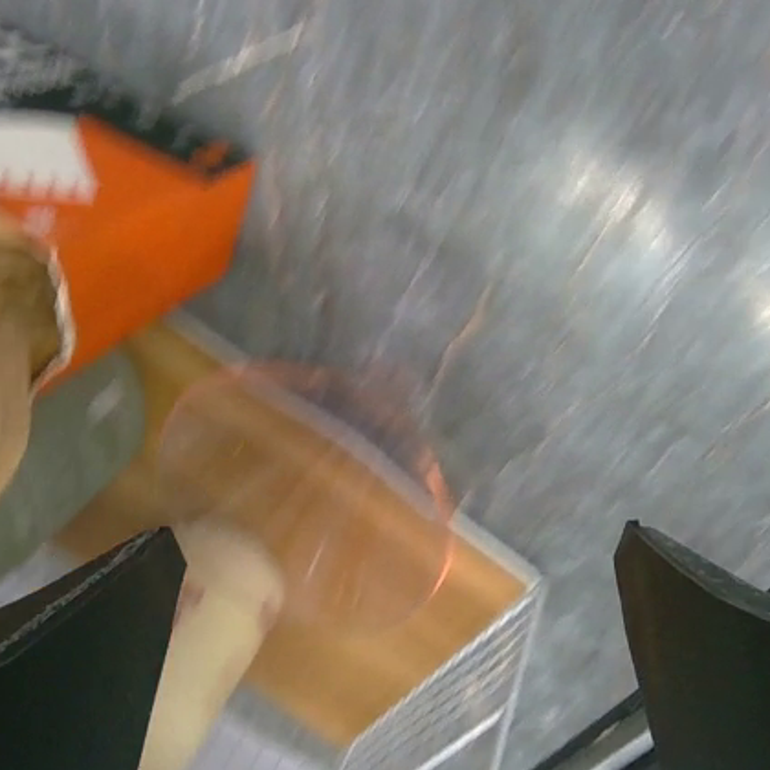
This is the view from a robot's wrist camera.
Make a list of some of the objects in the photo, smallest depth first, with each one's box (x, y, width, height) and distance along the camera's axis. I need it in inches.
clear plastic lid: [158, 363, 297, 269], 15.1 in
wooden board: [59, 324, 467, 422], 18.2 in

